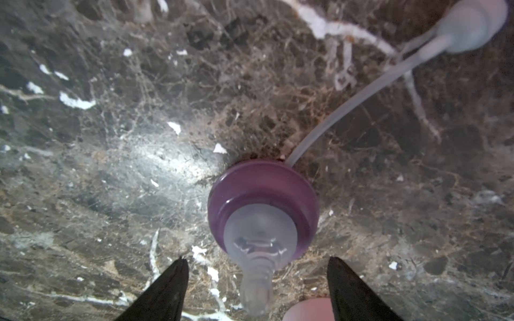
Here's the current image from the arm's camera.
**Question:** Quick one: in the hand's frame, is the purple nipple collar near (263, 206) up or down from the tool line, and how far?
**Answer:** A correction of 2.9 centimetres up.

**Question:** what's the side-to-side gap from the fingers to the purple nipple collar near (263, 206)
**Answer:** Close to 0.4 centimetres right.

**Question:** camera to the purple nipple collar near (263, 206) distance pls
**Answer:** It's roughly 9.2 centimetres from the lens.

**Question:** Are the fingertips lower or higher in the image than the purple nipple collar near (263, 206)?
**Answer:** The fingertips are lower in the image.

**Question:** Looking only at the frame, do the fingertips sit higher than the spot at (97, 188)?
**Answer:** No.

